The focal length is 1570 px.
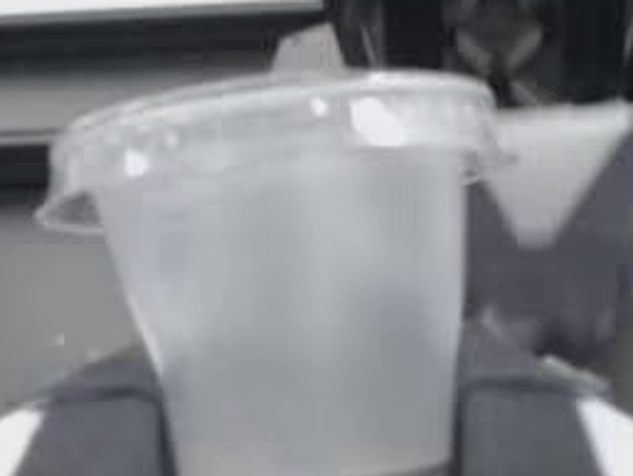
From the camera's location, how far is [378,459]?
11.0 centimetres

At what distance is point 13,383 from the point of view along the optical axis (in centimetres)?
50.1

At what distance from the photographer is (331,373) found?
0.108 m

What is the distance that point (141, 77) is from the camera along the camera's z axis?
822mm

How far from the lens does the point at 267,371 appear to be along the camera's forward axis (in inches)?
4.26

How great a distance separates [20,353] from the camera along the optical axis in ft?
1.707

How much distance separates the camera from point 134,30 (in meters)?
0.868
